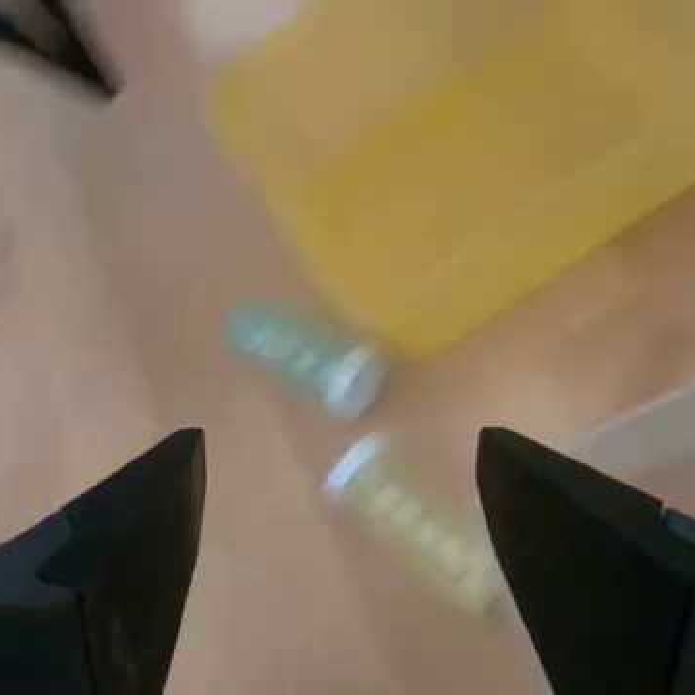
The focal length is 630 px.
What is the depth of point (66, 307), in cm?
30.4
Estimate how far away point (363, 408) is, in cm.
23.5
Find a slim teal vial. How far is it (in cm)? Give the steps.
Pixel: (302, 358)
Endpoints: (289, 381), (319, 323)
Size in the image = √((319 − 289)² + (381 − 323)²) = 65 px
Physical size ≈ 2.6 cm
Depth = focal length × physical size ÷ size in the image = 630 × 2.6 ÷ 65 = 25.2 cm
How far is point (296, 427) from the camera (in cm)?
24.2
